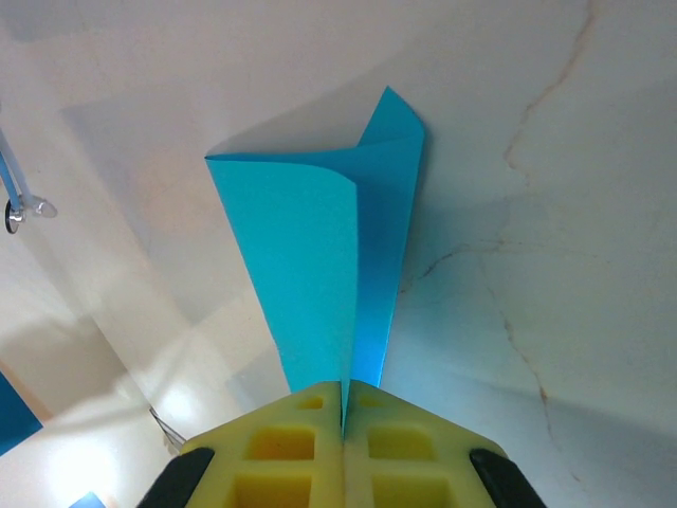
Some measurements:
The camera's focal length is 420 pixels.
Is the point at <381, 140> or the sheet located at <318, 266> the nearer one? The point at <381, 140>
Camera-to-point at <527, 375> range? 86mm
Of the two, the point at <132, 448> and the point at <191, 233>, which one is farther back? The point at <132, 448>
Please verify whether the lens is less than 1000mm from the point at <61, 450>. (yes/no) Yes
